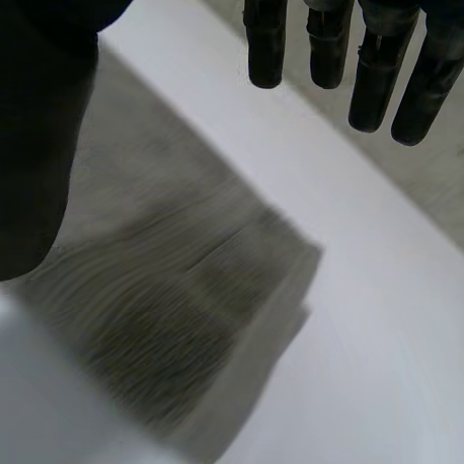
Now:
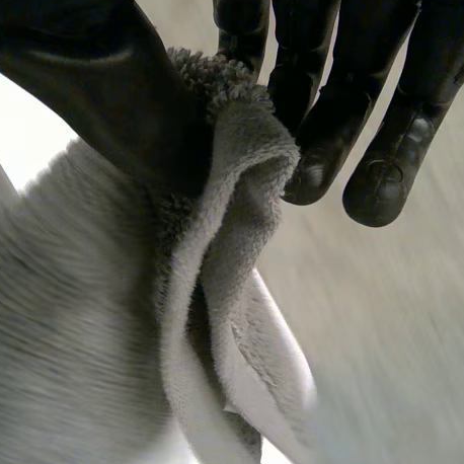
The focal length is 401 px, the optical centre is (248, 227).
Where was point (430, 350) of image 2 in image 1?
out of view
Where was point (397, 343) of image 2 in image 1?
out of view
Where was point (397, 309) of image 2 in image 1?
out of view
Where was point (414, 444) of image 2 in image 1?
out of view
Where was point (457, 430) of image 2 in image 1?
out of view
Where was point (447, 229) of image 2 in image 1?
out of view
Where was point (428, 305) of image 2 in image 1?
out of view
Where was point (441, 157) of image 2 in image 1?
out of view
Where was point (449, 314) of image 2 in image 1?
out of view
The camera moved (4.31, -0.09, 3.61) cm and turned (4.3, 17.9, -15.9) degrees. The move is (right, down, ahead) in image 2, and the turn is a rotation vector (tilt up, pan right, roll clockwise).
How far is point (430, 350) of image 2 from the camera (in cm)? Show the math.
Same point in image 1: out of view, so can't triangulate
Depth by eye ~ 61.8 cm
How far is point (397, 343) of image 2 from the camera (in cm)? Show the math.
Same point in image 1: out of view, so can't triangulate
Depth by eye ~ 62.8 cm
